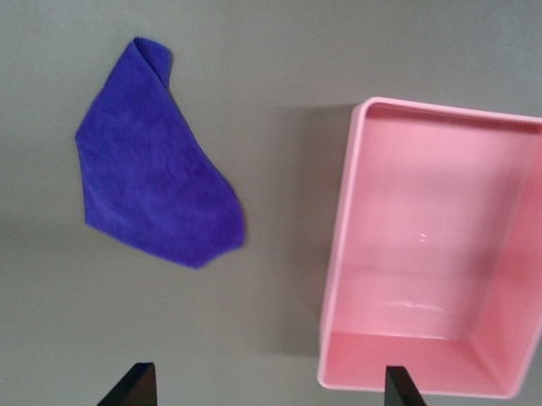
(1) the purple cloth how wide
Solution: 5.9 inches
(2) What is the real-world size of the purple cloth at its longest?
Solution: 8.9 inches
